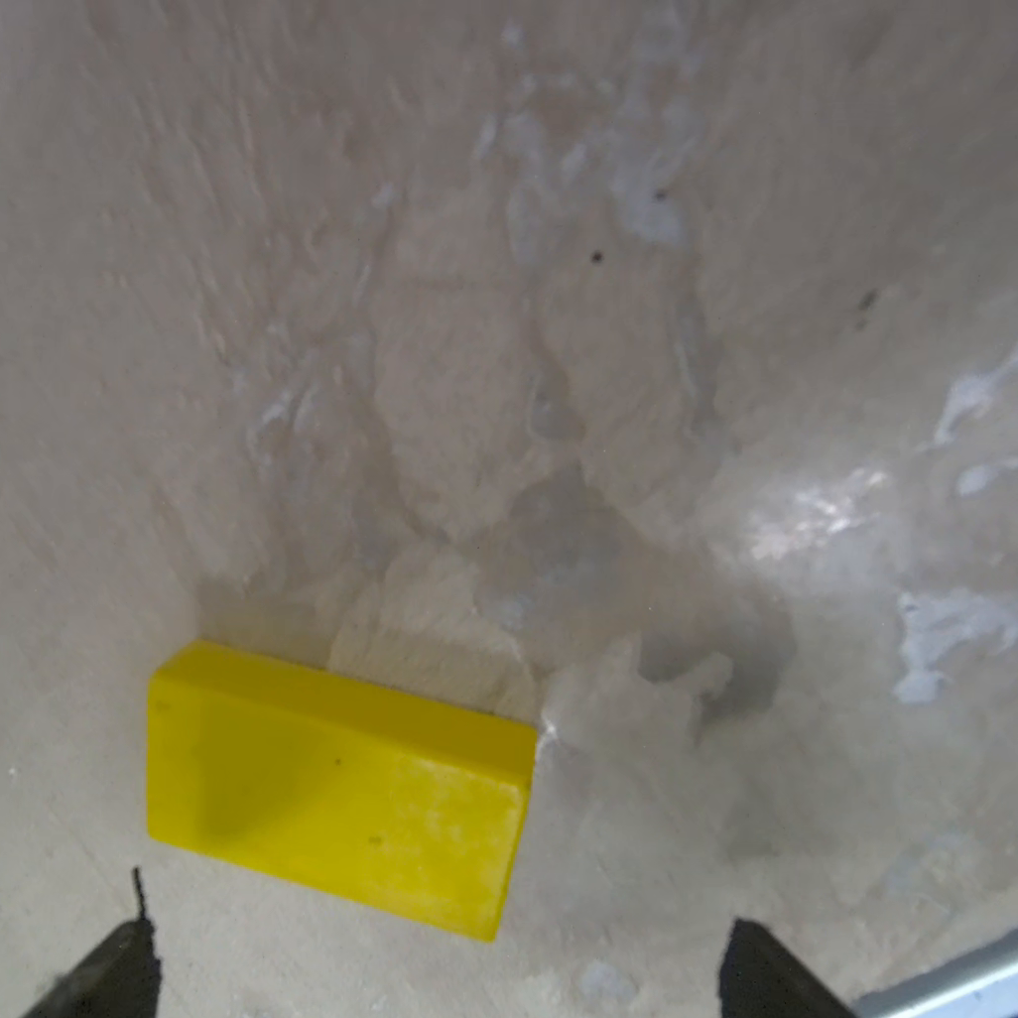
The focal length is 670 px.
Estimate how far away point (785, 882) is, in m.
0.108
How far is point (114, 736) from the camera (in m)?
0.128
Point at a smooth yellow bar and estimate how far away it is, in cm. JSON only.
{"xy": [322, 779], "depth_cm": 10.2}
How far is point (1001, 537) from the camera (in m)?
0.086
